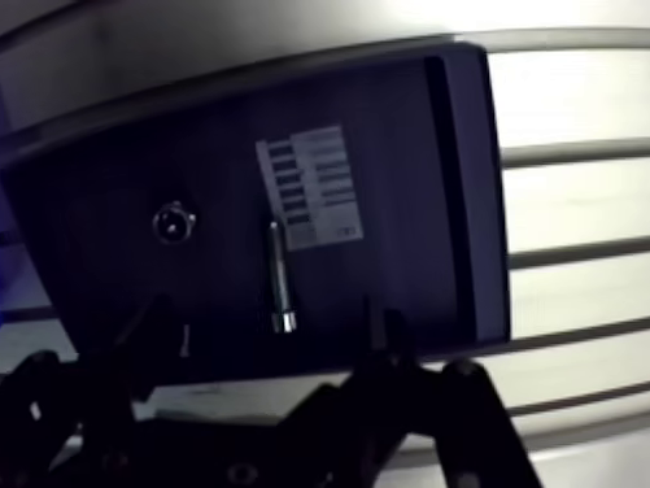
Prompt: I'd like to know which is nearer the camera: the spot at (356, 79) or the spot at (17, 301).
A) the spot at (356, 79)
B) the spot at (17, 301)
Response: A) the spot at (356, 79)

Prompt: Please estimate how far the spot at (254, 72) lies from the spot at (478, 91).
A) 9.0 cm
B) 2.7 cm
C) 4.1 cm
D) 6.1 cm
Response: A) 9.0 cm

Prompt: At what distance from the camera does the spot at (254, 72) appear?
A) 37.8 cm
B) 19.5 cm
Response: B) 19.5 cm

